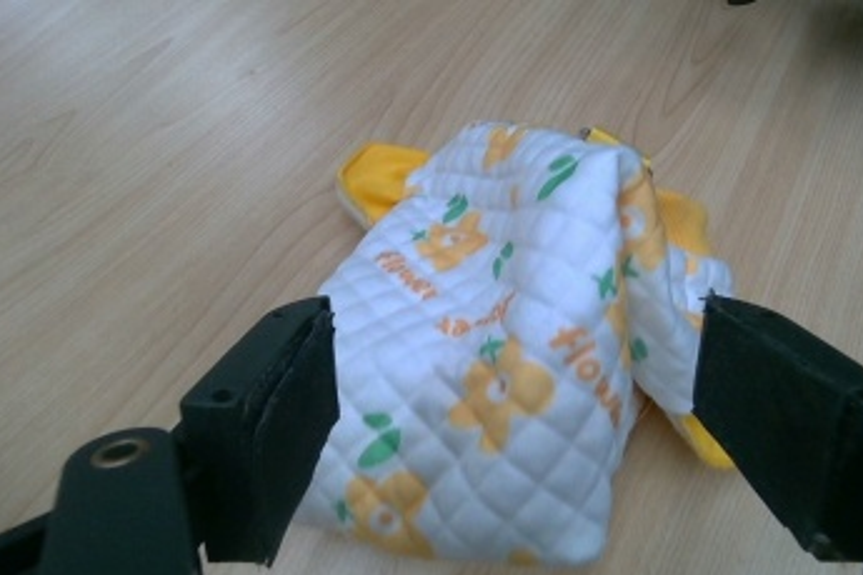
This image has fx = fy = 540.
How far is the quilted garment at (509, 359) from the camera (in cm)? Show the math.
True span: about 12.9 cm
Opposite edges: (465, 559), (559, 134)
Span in the image = sqrt((559 - 465)^2 + (559 - 134)^2) = 435 px
Distance from the camera = focal length * true span / span in the image = 540 * 12.9 / 435 = 16.0 cm
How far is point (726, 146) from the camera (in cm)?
27.3
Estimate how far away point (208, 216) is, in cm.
25.2
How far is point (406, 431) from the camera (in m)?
0.151
